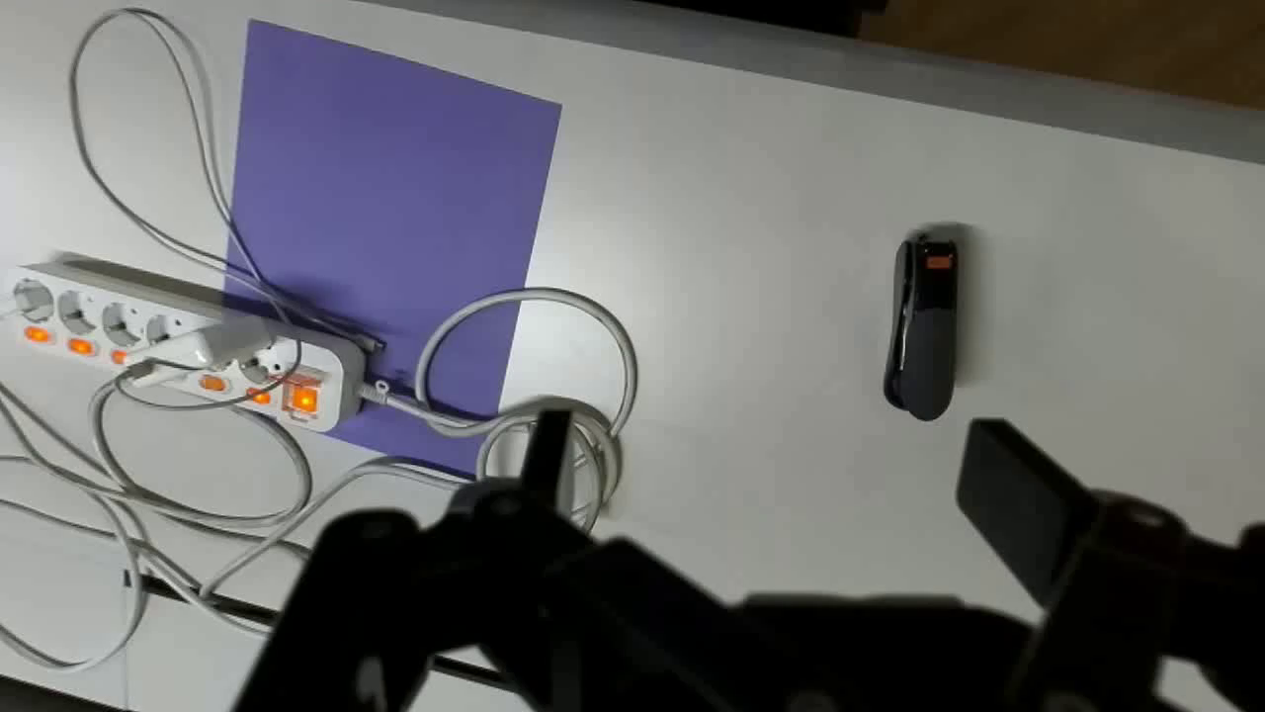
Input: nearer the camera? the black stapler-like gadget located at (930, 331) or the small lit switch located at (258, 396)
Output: black stapler-like gadget
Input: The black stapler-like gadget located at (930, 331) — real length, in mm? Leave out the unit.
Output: 128
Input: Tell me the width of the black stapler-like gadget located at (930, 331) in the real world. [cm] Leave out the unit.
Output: 4.3
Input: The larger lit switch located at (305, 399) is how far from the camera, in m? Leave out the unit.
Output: 0.604
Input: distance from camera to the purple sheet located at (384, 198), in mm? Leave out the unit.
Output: 589
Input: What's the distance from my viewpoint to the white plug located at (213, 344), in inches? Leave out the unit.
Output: 20.7
